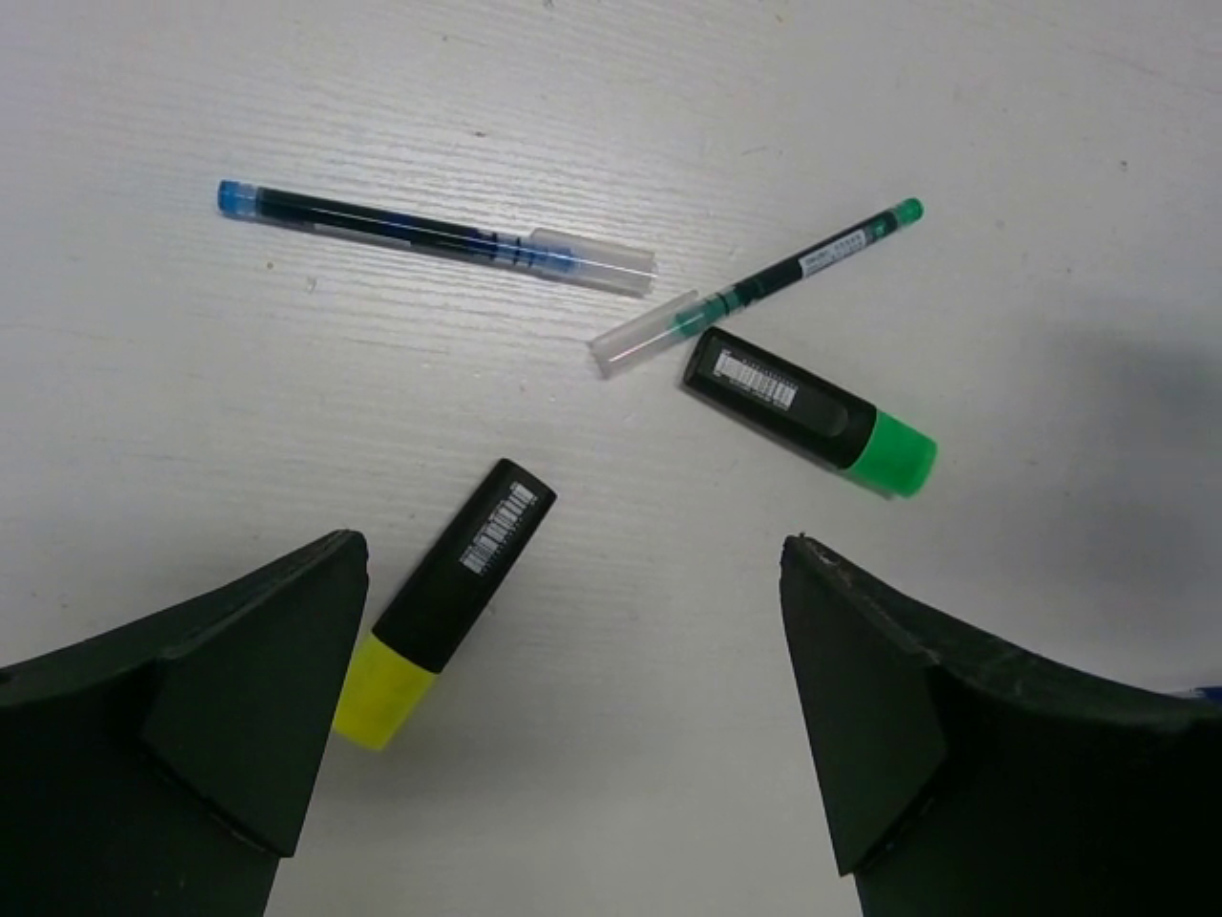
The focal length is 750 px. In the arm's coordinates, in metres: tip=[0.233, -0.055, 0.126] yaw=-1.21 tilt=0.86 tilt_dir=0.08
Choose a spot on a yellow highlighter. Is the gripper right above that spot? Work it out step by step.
Yellow highlighter: pixel (443, 597)
Where the gripper would land: (488, 495)
Error right in the image ≈ -0.015 m
Error up in the image ≈ -0.033 m
Image right, in the arm's axes = (cos(yaw), sin(yaw)) = (cos(-1.21), sin(-1.21)) = (0.353, -0.936)
Image up, in the arm's axes = (-sin(yaw), cos(yaw)) = (0.936, 0.353)
Move = error right × image right + error up × image up = -0.015 × (0.353, -0.936) + (-0.033) × (0.936, 0.353) = (-0.036, 0.002) m
Goal = tip + move = (0.233, -0.055) + (-0.036, 0.002) = (0.197, -0.053) m
Distance to move = √((-0.036)² + 0.002²) = 0.036 m
Lined up (within 0.02 m)? 0.036 ≥ 0.02, so no
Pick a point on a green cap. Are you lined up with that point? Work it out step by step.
Green cap: pixel (898, 457)
Where the gripper would land: (488, 495)
Error right in the image ≈ 0.156 m
Error up in the image ≈ 0.009 m
Image right, in the arm's axes = (cos(yaw), sin(yaw)) = (cos(-1.21), sin(-1.21)) = (0.353, -0.936)
Image up, in the arm's axes = (-sin(yaw), cos(yaw)) = (0.936, 0.353)
Move = error right × image right + error up × image up = 0.156 × (0.353, -0.936) + 0.009 × (0.936, 0.353) = (0.063, -0.143) m
Goal = tip + move = (0.233, -0.055) + (0.063, -0.143) = (0.296, -0.198) m
Distance to move = √(0.063² + (-0.143)²) = 0.156 m
Lined up (within 0.02 m)? 0.156 ≥ 0.02, so no
